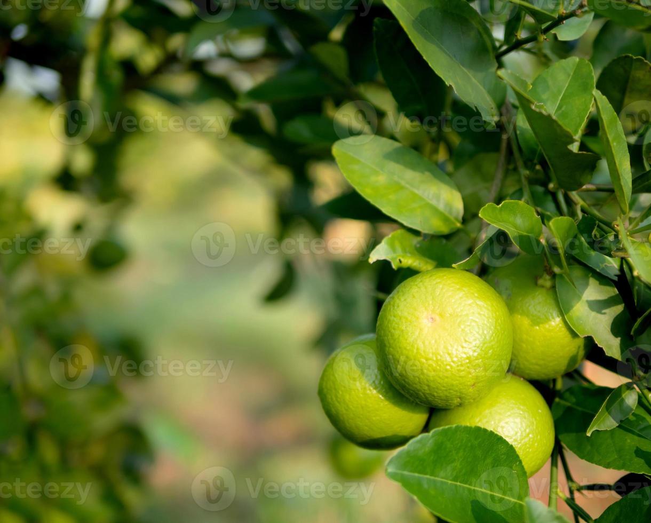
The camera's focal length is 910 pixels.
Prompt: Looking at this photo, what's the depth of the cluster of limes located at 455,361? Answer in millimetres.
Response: 335 millimetres.

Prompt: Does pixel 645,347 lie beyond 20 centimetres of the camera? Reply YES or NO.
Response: YES.

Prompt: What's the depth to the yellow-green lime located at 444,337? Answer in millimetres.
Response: 336 millimetres.

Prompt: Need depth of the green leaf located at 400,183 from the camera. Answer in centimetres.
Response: 37.9 centimetres.

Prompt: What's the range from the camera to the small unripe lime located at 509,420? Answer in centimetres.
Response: 34.8 centimetres.

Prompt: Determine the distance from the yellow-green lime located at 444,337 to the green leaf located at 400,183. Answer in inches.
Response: 3.0 inches.

